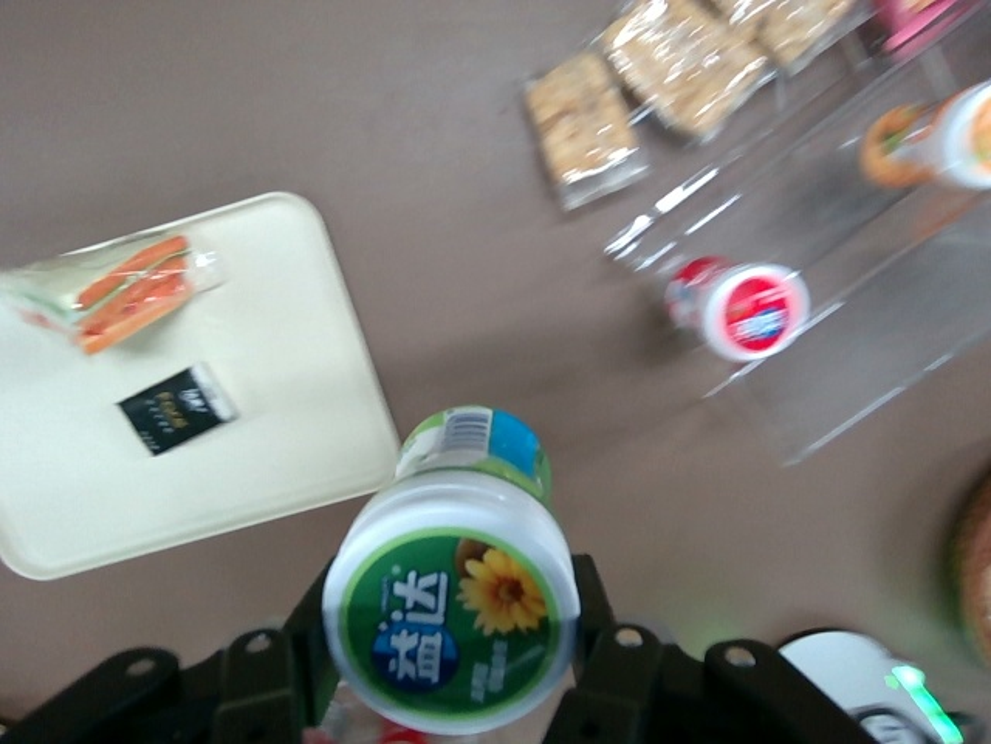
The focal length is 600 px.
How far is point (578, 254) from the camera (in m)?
0.50
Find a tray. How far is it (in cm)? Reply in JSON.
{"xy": [281, 403], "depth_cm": 52.1}
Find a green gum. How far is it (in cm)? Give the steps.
Pixel: (452, 613)
Endpoints: (323, 606), (567, 545)
Size in the image = sqrt((567 - 323)**2 + (606 - 545)**2) = 252 px
Actual size ~ 5.3 cm
Depth = focal length * actual size / size in the image = 600 * 5.3 / 252 = 12.6 cm
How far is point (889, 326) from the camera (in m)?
0.52
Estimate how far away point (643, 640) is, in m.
0.10
